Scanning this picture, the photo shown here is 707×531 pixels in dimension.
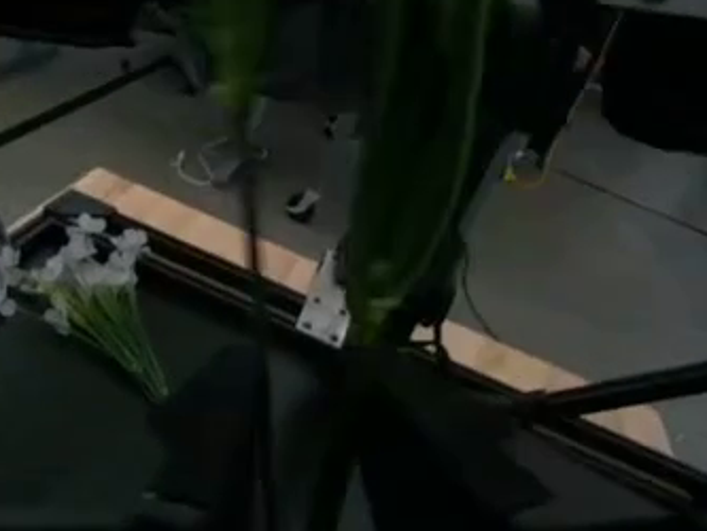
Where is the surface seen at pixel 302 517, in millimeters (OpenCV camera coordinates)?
(-40, 194, 532)

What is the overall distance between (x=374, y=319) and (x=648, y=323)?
3343 mm

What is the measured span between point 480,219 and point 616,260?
0.75 meters

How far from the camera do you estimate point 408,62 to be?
0.258 feet

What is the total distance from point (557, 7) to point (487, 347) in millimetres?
722

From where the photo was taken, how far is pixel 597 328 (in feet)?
9.71

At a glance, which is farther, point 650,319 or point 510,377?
point 650,319

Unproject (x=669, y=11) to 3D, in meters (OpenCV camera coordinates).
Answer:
(0.065, -0.053, 0.152)

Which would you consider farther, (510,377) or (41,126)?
(41,126)

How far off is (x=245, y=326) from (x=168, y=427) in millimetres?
635

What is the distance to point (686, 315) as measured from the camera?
3436mm

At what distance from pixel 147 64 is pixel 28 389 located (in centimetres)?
348.3

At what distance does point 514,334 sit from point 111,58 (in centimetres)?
251.0

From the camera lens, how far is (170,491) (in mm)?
61

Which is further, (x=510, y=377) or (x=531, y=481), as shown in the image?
(x=510, y=377)

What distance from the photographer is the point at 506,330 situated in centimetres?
268.0

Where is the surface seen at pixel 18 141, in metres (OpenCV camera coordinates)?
(-1.299, -0.484, 2.503)

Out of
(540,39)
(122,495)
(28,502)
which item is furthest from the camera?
(28,502)

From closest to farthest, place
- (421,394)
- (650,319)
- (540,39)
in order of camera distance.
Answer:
1. (421,394)
2. (540,39)
3. (650,319)

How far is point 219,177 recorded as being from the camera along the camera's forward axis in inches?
114.50

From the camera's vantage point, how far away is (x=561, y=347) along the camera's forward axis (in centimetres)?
272.9

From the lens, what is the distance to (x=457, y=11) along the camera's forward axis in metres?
0.08

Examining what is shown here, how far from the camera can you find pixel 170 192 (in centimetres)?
264.4
